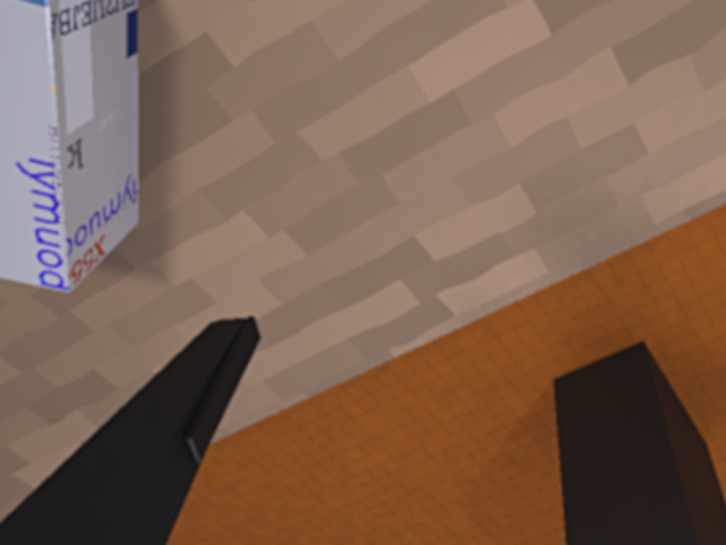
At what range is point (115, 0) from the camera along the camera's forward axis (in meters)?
0.26

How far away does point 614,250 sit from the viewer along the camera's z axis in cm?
29.9

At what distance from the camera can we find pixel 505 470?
173.6 cm

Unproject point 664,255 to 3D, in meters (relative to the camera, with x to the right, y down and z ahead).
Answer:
(0.644, -0.035, 1.271)

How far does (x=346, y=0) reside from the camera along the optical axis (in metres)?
0.26

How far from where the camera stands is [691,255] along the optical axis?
1257 millimetres

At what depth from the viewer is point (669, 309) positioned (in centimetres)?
134.5

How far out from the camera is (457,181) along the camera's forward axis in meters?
0.30

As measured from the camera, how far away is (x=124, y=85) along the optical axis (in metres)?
0.29

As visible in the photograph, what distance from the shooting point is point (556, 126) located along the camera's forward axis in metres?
0.27
